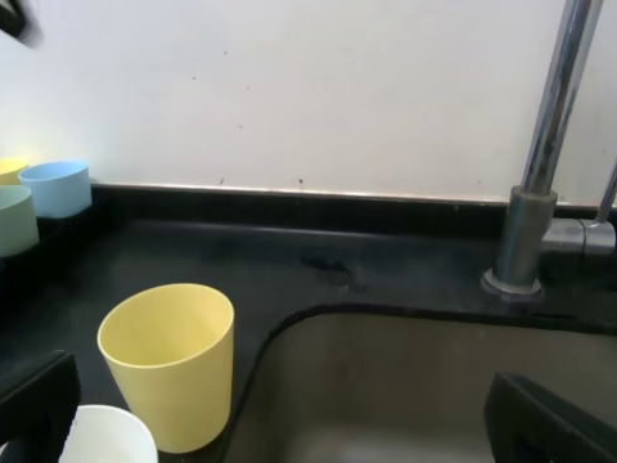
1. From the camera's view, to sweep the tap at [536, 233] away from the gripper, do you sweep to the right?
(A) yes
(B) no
A
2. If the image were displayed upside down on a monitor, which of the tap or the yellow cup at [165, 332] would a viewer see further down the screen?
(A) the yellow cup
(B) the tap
B
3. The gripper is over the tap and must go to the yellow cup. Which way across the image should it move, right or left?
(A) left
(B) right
A
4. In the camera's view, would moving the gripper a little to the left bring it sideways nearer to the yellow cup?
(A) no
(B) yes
B
